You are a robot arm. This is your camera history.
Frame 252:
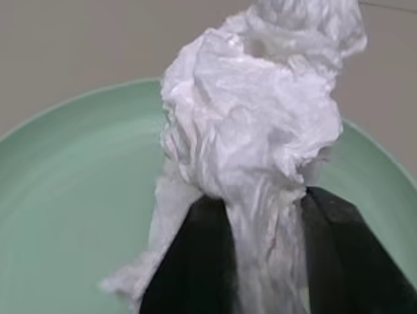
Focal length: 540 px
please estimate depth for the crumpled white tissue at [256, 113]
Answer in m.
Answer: 0.118 m.
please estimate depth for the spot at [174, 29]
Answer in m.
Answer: 0.340 m.
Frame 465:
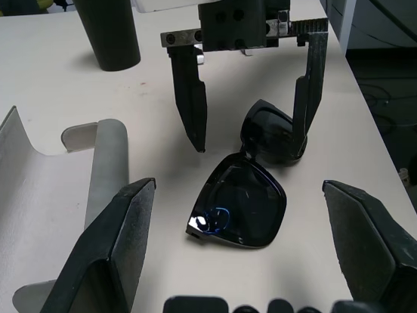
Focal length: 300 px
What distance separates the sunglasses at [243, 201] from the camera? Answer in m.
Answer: 0.186 m.
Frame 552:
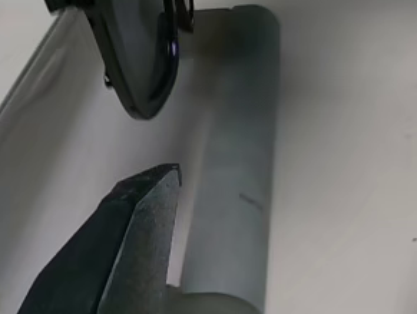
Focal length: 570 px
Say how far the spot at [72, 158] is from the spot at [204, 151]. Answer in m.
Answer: 0.069 m.
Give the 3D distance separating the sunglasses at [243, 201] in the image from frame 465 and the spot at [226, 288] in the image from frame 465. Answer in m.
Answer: 0.053 m.
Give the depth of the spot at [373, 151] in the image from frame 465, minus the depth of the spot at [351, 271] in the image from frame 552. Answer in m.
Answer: 0.049 m.
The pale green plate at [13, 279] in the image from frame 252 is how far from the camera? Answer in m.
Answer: 0.199 m.
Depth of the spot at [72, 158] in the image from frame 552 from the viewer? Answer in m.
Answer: 0.234 m.
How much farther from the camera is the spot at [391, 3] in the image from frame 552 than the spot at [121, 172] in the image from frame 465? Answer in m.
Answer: 0.062 m.
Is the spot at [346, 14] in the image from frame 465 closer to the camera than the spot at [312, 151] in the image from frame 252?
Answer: No.
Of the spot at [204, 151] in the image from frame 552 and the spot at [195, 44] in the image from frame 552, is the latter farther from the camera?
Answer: Yes.
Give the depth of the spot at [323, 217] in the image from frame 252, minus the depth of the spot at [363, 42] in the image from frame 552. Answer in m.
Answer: -0.153 m.
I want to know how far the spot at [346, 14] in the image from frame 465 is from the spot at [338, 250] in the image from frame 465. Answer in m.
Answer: 1.617 m.
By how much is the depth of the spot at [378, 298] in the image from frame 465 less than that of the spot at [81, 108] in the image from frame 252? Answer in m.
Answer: 0.172 m.
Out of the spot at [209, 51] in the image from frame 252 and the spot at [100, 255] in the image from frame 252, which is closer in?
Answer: The spot at [209, 51] in the image from frame 252.
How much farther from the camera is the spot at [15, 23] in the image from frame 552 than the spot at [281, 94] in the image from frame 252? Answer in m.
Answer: 0.221 m.
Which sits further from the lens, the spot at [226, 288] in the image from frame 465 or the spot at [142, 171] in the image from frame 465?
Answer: The spot at [142, 171] in the image from frame 465.
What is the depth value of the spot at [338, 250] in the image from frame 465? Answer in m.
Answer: 0.102 m.
